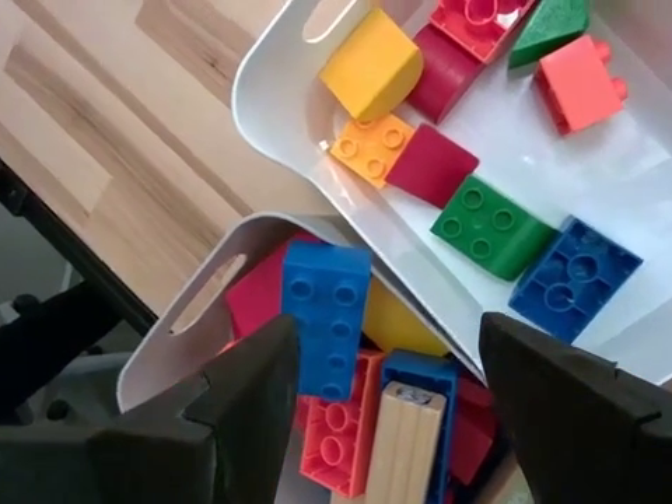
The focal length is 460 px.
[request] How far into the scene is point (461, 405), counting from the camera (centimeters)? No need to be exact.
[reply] 21 cm
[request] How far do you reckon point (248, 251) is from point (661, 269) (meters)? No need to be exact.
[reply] 0.19 m
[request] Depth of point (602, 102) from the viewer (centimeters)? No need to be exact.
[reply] 17 cm
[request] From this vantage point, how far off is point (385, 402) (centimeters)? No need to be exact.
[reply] 19 cm
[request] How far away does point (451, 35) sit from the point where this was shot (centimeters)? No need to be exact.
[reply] 19 cm
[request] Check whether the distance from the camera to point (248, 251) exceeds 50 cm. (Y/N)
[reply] N
